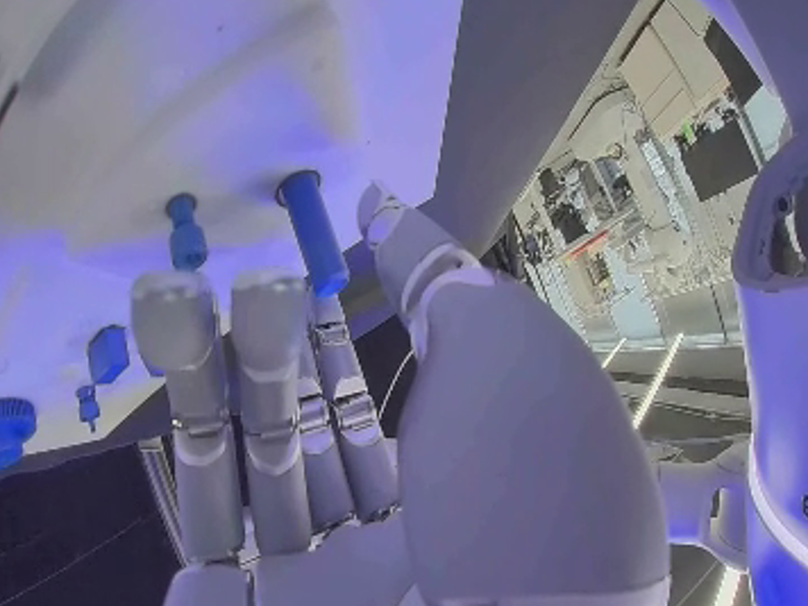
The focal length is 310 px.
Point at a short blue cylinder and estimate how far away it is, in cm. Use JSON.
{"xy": [300, 196], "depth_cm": 12.2}
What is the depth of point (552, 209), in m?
2.847
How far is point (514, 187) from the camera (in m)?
0.346
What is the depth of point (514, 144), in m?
0.239
